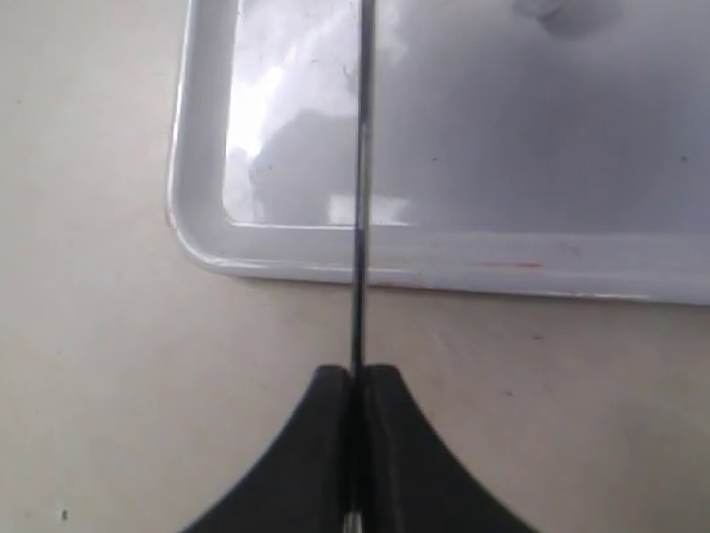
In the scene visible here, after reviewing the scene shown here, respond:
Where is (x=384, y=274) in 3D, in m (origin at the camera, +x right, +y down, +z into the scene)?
(0.010, 0.002, 0.205)

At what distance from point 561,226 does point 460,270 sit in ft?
0.11

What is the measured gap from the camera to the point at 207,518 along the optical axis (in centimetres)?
7.1

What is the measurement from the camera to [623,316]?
18.2cm

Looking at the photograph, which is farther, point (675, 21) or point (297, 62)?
point (297, 62)

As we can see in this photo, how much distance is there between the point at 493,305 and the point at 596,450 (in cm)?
5.0

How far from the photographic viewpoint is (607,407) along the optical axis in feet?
0.59

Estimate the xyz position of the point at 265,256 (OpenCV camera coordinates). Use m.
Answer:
(-0.032, -0.004, 0.227)

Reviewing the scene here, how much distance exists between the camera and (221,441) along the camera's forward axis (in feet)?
0.77

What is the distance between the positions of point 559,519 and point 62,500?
0.644ft

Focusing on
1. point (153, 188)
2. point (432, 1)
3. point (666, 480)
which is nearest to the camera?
point (666, 480)

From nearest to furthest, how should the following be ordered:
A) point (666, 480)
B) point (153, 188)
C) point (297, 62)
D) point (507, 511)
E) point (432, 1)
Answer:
1. point (507, 511)
2. point (666, 480)
3. point (432, 1)
4. point (297, 62)
5. point (153, 188)

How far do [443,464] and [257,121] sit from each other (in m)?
0.18

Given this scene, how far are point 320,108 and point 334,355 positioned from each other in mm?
89

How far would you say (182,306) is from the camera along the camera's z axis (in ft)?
0.82

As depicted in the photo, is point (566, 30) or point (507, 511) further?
point (566, 30)

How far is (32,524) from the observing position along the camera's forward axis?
270mm

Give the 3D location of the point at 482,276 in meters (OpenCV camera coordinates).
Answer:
(0.038, 0.003, 0.191)

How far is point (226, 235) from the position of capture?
0.779 feet

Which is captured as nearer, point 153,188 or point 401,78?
point 401,78

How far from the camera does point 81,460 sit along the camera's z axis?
0.26 m

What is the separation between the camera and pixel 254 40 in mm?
244

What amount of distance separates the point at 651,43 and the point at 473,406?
0.12m
